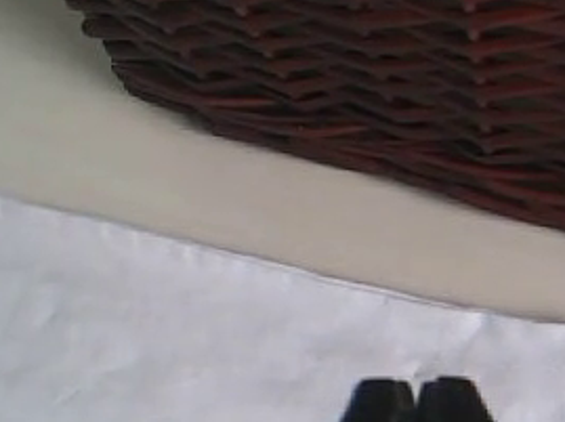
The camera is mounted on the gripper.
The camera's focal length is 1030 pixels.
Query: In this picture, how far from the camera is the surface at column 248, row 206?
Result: 42.9 centimetres
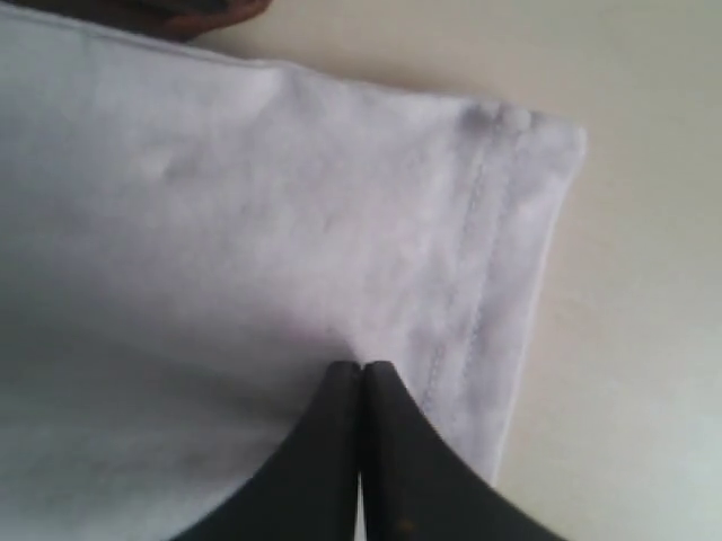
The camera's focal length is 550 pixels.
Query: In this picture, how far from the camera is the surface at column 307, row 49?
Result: 12.1 centimetres
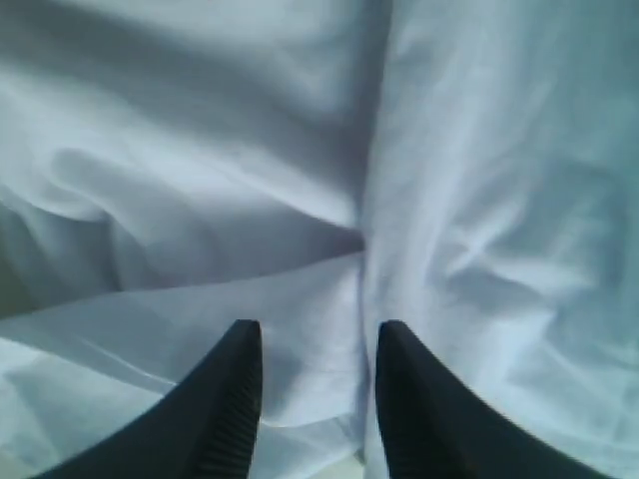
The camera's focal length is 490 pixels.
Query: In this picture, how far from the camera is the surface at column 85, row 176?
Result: 16.9 centimetres
